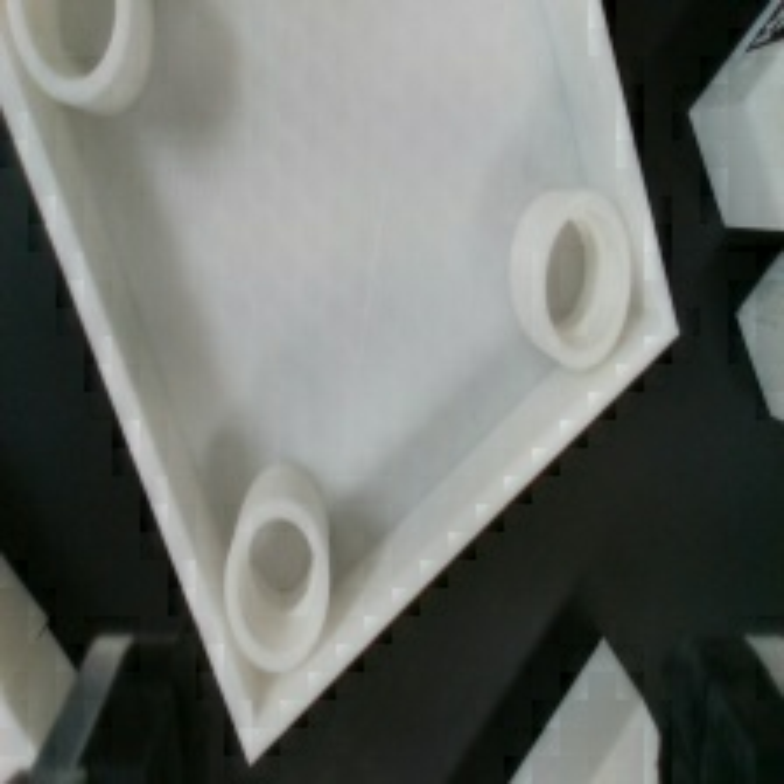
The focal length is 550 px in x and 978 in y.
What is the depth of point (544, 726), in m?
0.227
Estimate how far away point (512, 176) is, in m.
0.200
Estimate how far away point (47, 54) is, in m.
0.161
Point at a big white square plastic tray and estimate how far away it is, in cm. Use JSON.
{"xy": [295, 243], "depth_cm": 19.4}
